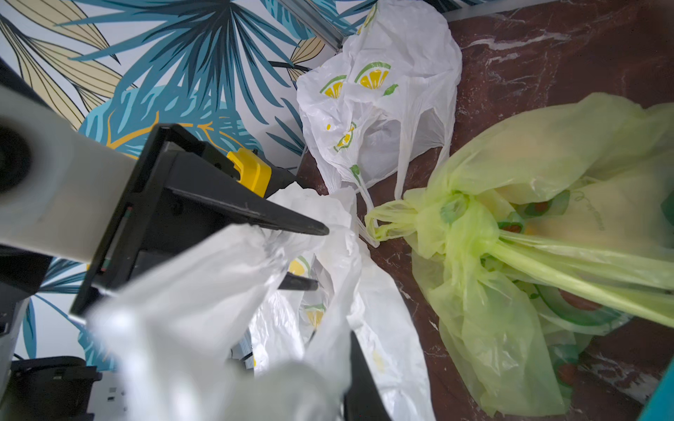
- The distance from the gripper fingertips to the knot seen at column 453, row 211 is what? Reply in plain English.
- Distance from the fingertips to the knot seen at column 453, row 211: 6.0 in.
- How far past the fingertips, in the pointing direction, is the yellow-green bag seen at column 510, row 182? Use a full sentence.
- To be level with the yellow-green bag seen at column 510, row 182, the gripper must still advance 4.3 in.
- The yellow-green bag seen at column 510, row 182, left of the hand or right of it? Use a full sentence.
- The yellow-green bag seen at column 510, row 182 is positioned to the gripper's right.
